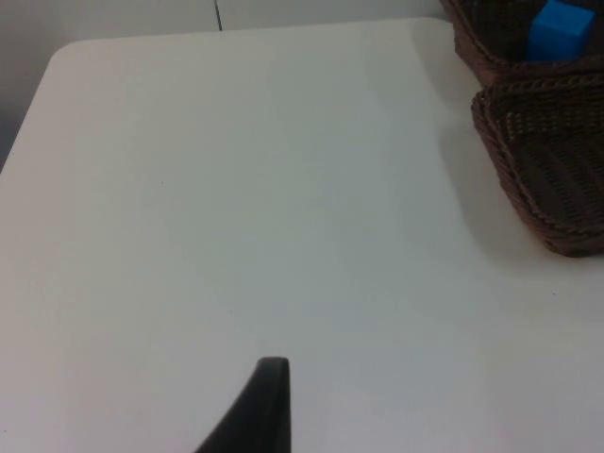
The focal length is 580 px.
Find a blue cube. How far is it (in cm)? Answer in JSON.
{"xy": [562, 27], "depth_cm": 59.1}
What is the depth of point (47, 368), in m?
0.448
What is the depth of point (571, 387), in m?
0.417
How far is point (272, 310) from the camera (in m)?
0.472
